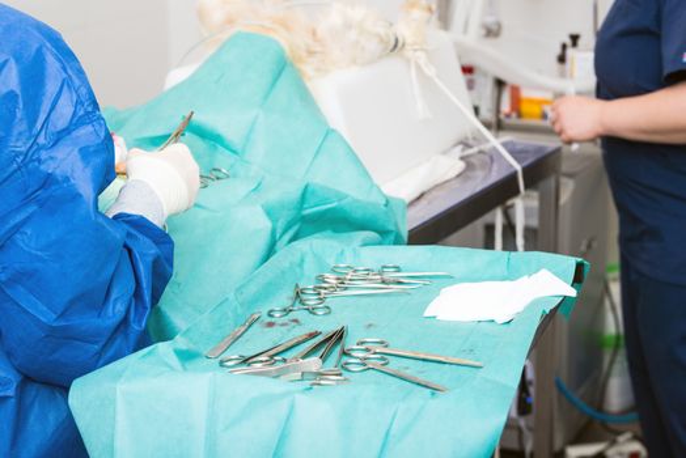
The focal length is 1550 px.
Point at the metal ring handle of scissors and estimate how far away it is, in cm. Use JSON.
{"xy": [306, 308], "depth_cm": 196.6}
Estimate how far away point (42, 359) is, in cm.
174.6
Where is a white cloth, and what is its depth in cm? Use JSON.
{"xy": [495, 297], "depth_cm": 193.2}
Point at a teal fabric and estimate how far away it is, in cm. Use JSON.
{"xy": [261, 176], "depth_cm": 225.7}
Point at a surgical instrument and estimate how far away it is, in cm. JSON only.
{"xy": [385, 350], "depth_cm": 181.6}
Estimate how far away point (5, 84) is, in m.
1.70
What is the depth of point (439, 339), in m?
1.86
